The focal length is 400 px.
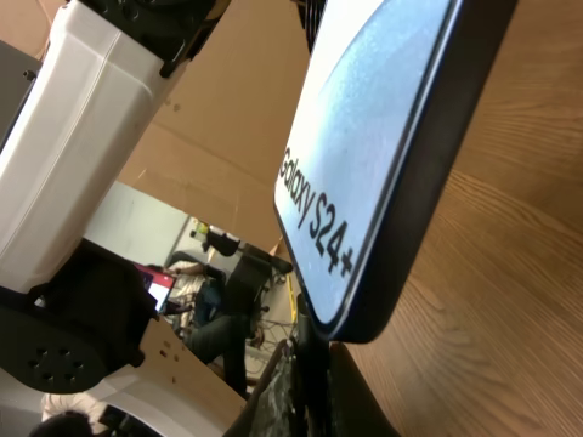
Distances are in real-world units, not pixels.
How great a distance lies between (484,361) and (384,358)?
0.179m

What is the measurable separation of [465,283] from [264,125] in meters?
0.564

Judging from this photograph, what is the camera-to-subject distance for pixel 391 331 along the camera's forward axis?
1.853ft

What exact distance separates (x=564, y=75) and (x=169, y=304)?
9.766 ft

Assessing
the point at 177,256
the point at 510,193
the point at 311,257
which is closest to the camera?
the point at 311,257

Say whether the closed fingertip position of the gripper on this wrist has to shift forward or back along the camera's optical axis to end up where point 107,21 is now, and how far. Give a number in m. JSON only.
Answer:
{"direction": "forward", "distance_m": 0.108}

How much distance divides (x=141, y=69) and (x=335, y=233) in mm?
187

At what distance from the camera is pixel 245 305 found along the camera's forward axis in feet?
11.671

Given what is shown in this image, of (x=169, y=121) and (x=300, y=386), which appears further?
(x=169, y=121)

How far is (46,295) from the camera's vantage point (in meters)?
0.288

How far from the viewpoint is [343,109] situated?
0.261ft

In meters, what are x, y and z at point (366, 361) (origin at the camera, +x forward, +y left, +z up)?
(0.591, -0.114, -0.217)

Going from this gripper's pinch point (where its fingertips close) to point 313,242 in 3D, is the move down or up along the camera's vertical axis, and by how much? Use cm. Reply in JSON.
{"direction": "up", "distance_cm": 3.0}

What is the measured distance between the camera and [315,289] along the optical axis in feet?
0.233

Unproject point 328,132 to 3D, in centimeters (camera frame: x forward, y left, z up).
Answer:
(8.6, -0.8, 1.9)

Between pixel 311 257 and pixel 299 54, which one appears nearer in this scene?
pixel 311 257

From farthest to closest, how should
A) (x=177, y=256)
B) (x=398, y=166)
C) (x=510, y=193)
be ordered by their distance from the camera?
(x=177, y=256) → (x=510, y=193) → (x=398, y=166)

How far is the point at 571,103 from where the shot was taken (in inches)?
17.12

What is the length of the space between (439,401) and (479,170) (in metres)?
0.312

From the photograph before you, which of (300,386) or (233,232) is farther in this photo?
(233,232)

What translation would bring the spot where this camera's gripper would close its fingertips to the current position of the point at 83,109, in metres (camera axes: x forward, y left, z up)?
(0.127, 0.120, 0.093)

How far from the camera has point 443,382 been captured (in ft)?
1.415

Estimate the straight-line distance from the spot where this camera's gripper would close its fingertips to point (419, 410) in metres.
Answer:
0.426

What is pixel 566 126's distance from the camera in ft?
1.398

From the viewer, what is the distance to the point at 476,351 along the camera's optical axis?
40.8 centimetres

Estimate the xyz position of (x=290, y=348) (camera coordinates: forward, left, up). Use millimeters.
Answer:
(81, 0, -27)

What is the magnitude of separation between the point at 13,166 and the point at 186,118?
65.0 cm
